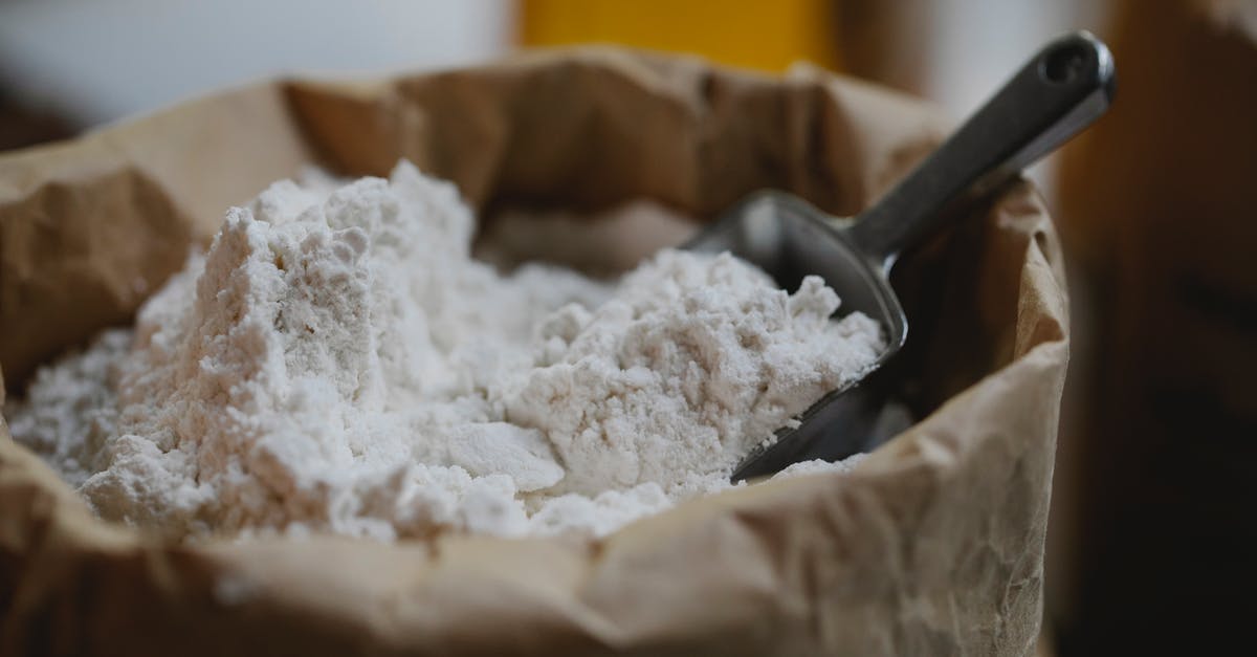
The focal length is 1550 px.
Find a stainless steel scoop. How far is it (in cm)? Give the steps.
Pixel: (904, 224)
Opposite edges: (734, 477), (1088, 36)
Size in pixels = sqrt((1088 - 734)^2 + (477 - 36)^2) = 566 px
Actual size: about 17.5 cm
Distance from the camera = focal length * actual size / size in pixels = 1550 * 17.5 / 566 = 47.9 cm
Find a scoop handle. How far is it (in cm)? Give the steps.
Pixel: (994, 143)
Opposite edges: (863, 248), (1107, 51)
Size in pixels = sqrt((1107 - 863)^2 + (248 - 51)^2) = 314 px
Actual size: about 9.5 cm
Distance from the camera = focal length * actual size / size in pixels = 1550 * 9.5 / 314 = 46.9 cm
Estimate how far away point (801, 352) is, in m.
0.44
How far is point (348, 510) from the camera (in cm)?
38.4
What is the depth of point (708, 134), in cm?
57.1
